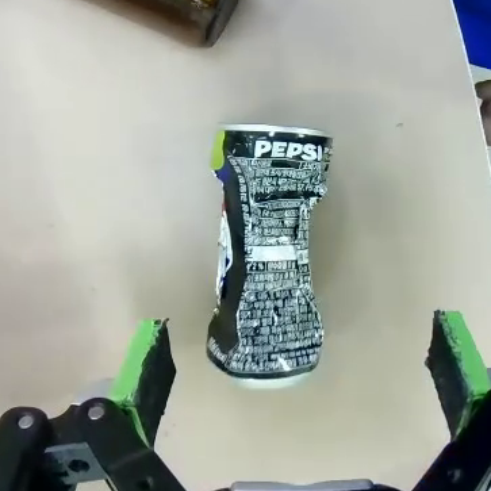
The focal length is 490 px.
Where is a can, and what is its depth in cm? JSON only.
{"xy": [267, 332], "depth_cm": 19.1}
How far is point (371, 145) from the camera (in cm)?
23.7
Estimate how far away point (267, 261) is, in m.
0.194
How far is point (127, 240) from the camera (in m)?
0.224
